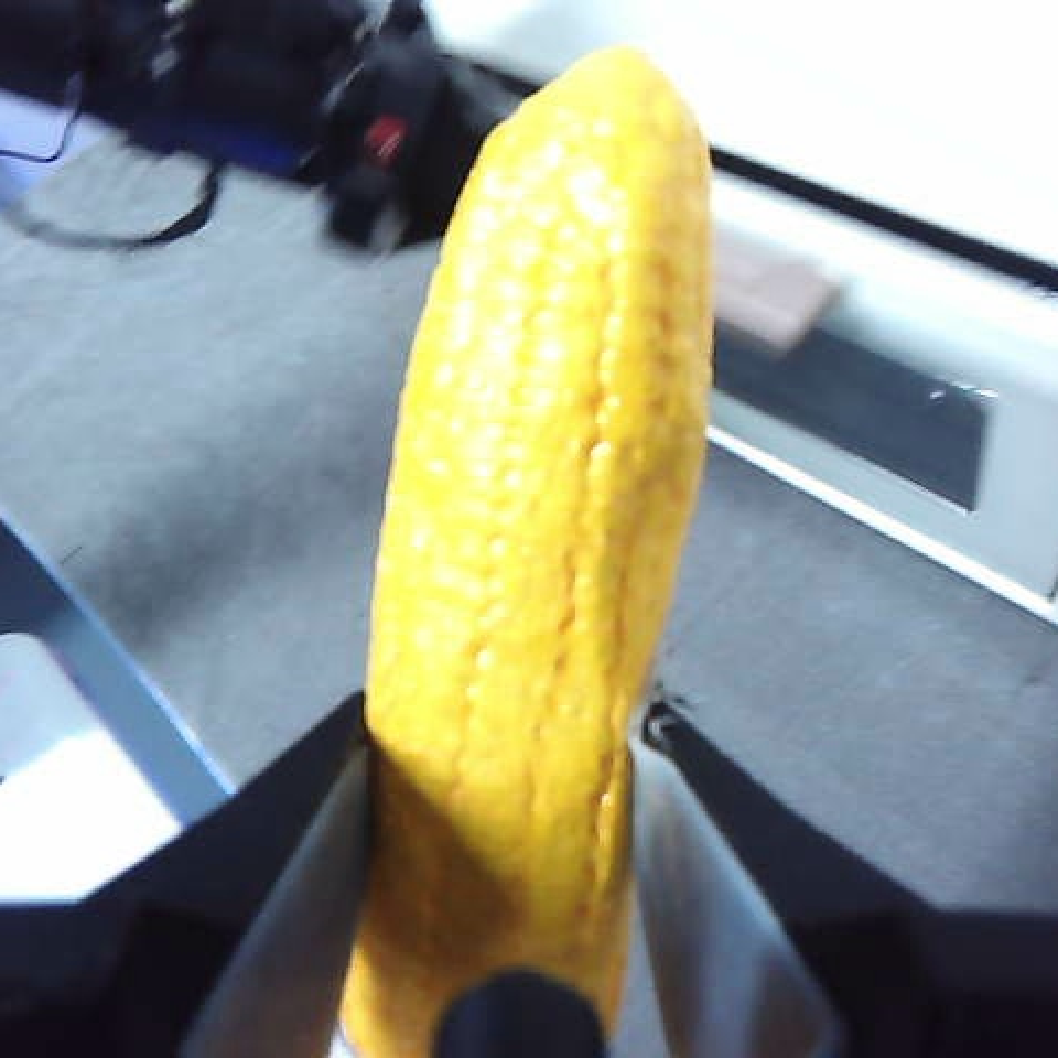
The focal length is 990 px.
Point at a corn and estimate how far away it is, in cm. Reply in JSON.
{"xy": [547, 446], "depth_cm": 9.9}
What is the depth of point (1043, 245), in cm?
26.1
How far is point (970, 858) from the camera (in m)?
0.374
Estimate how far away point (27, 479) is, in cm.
59.0
